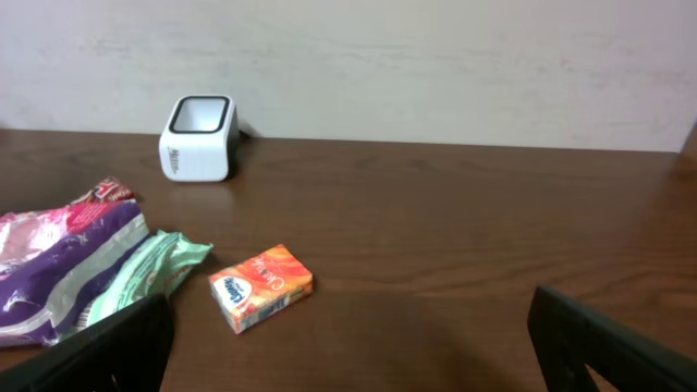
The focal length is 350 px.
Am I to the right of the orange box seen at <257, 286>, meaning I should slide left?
yes
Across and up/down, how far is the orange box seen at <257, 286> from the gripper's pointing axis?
2.8 inches left, 4.5 inches down
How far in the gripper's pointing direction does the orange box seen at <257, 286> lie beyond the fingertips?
about 6.2 inches
